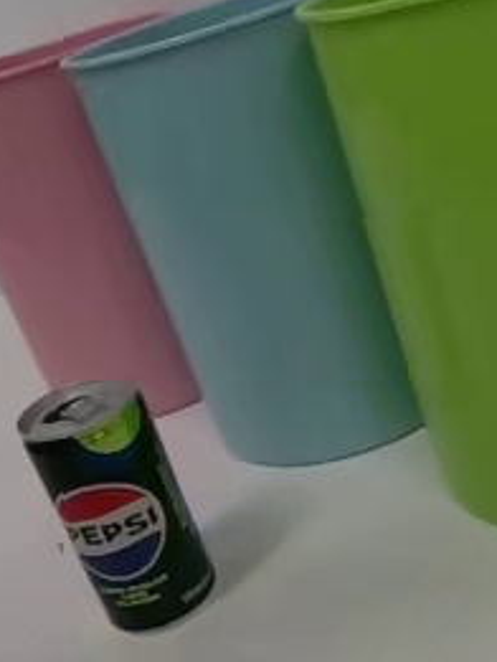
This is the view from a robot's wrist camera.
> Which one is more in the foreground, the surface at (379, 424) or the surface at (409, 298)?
The surface at (409, 298)
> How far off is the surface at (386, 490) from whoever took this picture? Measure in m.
0.47 m
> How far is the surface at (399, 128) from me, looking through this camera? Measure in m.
0.35 m
